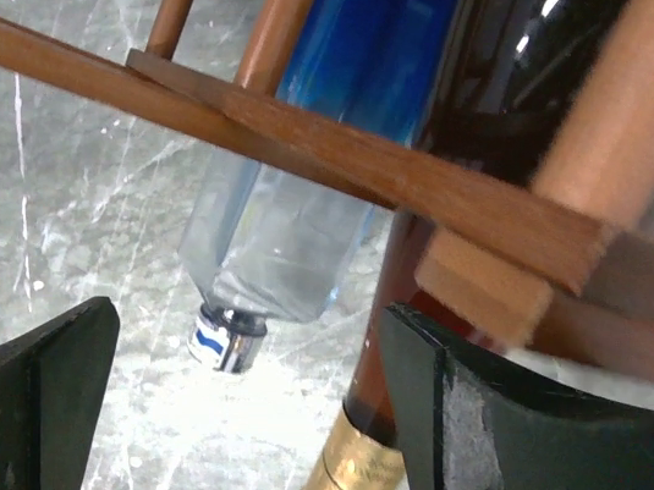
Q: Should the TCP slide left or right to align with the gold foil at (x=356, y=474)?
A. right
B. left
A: A
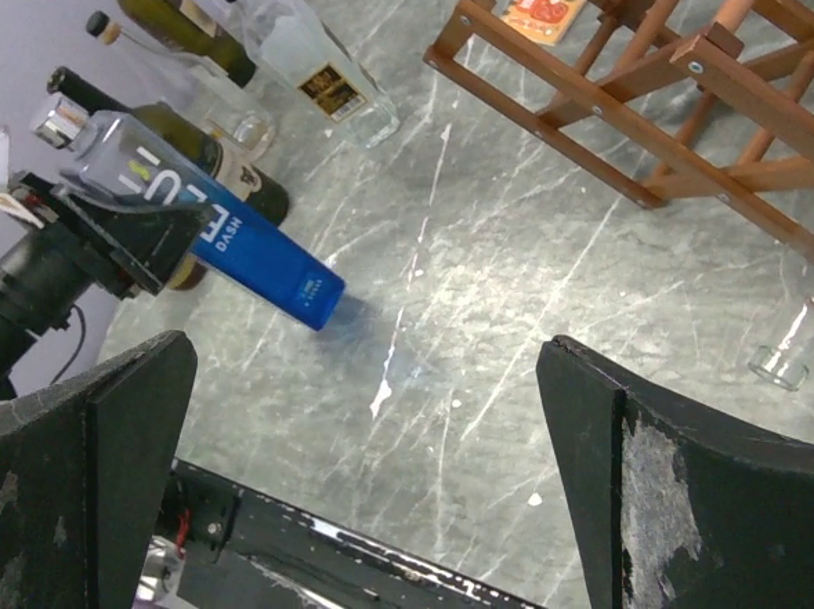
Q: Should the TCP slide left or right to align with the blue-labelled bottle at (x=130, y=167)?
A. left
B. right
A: A
